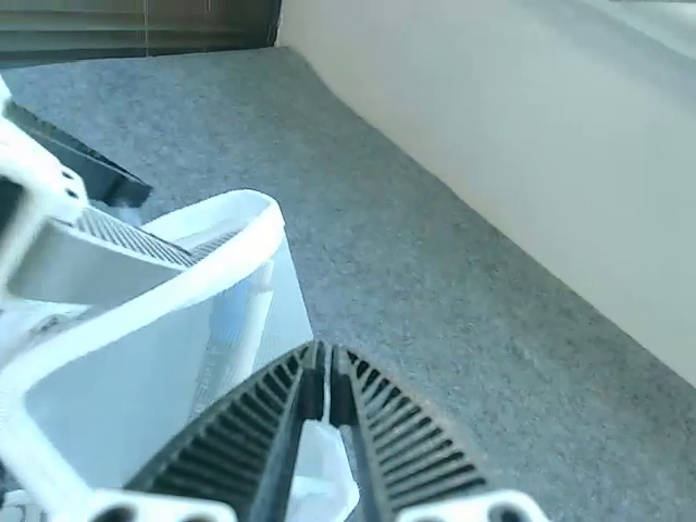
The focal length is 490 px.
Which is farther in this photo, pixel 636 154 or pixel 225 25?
pixel 225 25

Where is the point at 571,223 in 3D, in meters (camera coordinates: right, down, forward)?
(0.220, -0.040, 0.515)

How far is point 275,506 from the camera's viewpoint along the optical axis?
92 mm

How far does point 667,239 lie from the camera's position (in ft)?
1.488

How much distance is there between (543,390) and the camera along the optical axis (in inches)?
17.02

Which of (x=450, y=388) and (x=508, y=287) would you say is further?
(x=508, y=287)

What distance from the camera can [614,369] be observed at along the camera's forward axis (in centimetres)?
47.5

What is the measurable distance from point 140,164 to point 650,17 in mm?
468

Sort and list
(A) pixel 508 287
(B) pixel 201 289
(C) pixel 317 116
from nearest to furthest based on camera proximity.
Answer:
(B) pixel 201 289
(A) pixel 508 287
(C) pixel 317 116

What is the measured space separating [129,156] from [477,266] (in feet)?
1.238

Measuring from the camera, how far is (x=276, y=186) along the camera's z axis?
1.722 feet

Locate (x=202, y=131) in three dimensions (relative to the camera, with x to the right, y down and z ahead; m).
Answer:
(-0.181, -0.149, 0.561)

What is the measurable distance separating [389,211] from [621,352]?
0.279m

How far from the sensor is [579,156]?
485 mm

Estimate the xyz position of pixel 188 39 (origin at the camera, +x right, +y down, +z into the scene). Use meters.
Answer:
(-0.254, -0.326, 0.723)

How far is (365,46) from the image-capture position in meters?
0.651

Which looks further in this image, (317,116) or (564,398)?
(317,116)

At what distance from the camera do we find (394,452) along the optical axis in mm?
89

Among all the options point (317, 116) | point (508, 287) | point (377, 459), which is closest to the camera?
point (377, 459)

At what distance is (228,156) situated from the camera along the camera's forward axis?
54.1 centimetres

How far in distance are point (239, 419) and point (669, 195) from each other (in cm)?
46.1

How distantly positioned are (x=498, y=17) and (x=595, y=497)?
0.445 m

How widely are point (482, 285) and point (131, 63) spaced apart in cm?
52.1
